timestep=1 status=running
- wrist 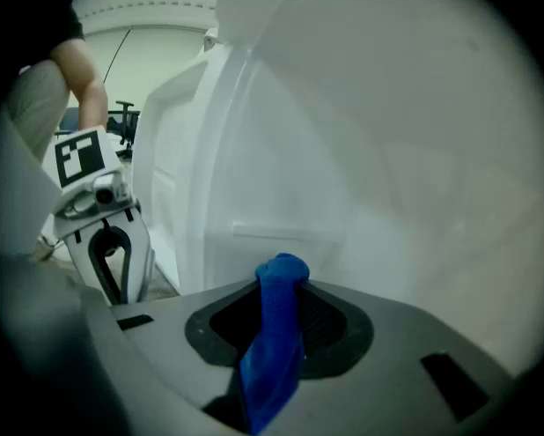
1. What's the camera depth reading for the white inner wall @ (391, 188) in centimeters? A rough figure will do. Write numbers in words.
Eleven centimetres.
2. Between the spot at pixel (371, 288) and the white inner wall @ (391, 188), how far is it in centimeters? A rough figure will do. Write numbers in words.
Twelve centimetres.
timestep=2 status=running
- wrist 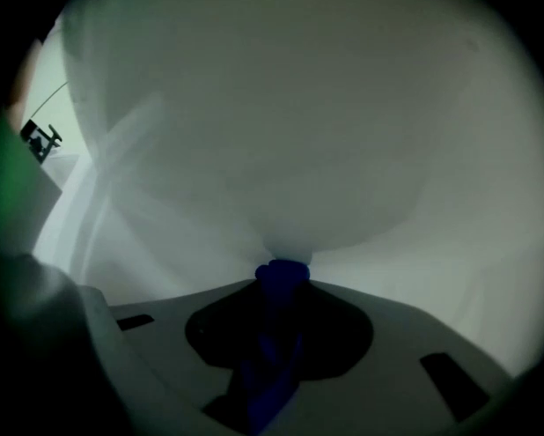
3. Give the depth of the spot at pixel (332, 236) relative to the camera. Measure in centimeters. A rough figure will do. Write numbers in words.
Eight centimetres.
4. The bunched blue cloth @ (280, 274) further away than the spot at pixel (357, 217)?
Yes.
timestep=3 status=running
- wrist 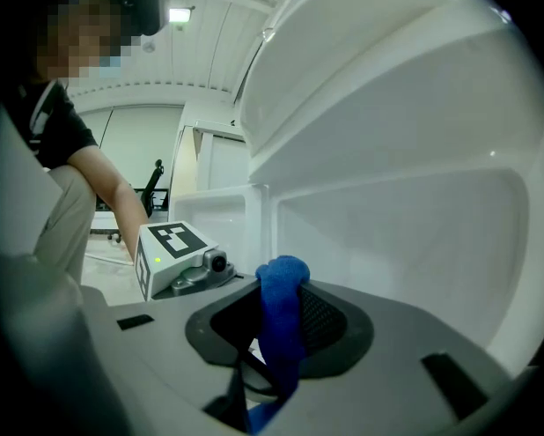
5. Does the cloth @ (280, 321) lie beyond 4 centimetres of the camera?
Yes.
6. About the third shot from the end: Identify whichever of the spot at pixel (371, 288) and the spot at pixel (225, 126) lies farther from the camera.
The spot at pixel (371, 288).
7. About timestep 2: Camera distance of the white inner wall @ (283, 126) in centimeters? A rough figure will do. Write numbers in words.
Six centimetres.
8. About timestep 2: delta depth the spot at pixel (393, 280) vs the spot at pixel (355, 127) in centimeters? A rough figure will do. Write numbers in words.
Three centimetres.
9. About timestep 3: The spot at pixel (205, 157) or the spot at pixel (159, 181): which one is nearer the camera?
The spot at pixel (205, 157).
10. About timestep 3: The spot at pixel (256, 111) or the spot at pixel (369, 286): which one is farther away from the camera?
The spot at pixel (369, 286).
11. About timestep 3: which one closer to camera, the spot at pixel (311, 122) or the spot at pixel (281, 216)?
The spot at pixel (311, 122).
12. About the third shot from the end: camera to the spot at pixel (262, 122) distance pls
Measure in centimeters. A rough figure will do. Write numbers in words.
Nine centimetres.
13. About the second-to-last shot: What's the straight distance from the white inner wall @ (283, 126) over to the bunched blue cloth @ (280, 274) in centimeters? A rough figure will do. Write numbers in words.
Ten centimetres.
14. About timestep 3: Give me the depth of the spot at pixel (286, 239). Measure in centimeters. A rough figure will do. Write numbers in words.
Twenty-one centimetres.
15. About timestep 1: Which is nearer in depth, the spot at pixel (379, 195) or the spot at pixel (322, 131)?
The spot at pixel (322, 131).
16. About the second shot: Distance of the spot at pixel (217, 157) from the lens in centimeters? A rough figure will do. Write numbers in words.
Seven centimetres.
